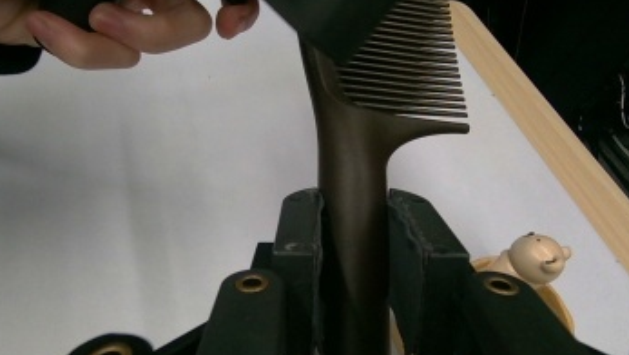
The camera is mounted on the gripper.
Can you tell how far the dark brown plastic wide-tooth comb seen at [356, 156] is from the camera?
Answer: 0.087 m
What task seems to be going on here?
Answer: The gripper is holding a comb by its handle while a hand holds something dark near the comb's teeth.
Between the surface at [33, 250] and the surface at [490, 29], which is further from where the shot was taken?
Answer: the surface at [490, 29]
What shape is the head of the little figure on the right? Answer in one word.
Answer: Round
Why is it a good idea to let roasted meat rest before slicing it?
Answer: Resting helps the meat keep more of its juices when it is cut.
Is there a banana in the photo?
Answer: No, there is no banana in view.
